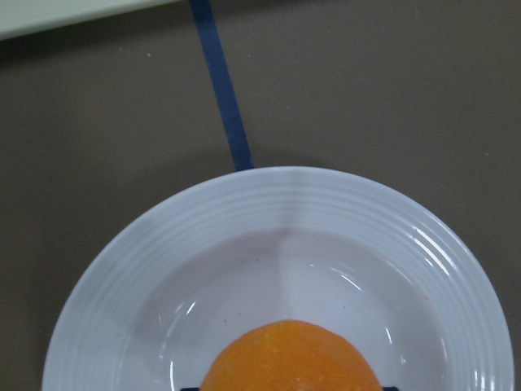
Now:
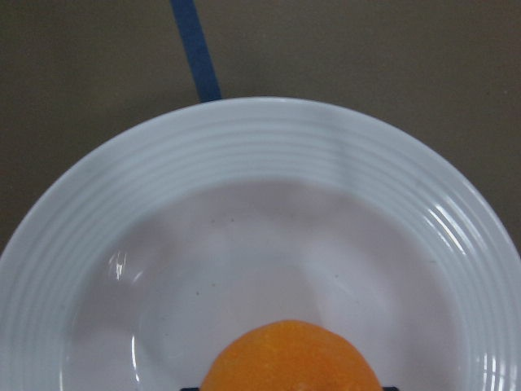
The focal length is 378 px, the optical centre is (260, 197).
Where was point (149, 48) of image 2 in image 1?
[192, 116]
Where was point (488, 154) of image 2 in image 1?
[472, 204]
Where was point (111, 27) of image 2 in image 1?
[161, 98]
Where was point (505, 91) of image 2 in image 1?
[486, 153]
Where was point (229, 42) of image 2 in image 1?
[258, 112]
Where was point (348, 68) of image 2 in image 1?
[356, 134]
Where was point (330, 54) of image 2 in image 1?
[341, 122]
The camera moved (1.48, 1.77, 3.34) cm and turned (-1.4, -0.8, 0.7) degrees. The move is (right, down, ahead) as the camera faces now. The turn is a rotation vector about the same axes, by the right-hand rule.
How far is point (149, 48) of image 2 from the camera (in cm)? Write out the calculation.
Match in image 1: (192, 116)
Lens distortion: small
Corrected for the turn = (192, 116) rotated by (1.4, 0.8, -0.7) degrees = (196, 107)
Parallax in y = 107 - 48 = 59 px
Pixels from centre = 107 - 197 = -90 px
Depth = (focal length * move down - pixels from centre * move ahead) / parallax = (378 * 1.77 - (-90) * 3.34) / 59 = (669.06 - (-300.6)) / 59 = 969.66 / 59 = 16.4 cm
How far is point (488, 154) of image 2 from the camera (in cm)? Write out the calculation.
Match in image 1: (472, 204)
Lens distortion: small
Corrected for the turn = (472, 204) rotated by (1.4, 0.8, -0.7) degrees = (479, 192)
Parallax in y = 192 - 154 = 38 px
Pixels from centre = 192 - 197 = -5 px
Depth = (focal length * move down - pixels from centre * move ahead) / parallax = (378 * 1.77 - (-5) * 3.34) / 38 = (669.06 - (-16.7)) / 38 = 685.76 / 38 = 18.0 cm
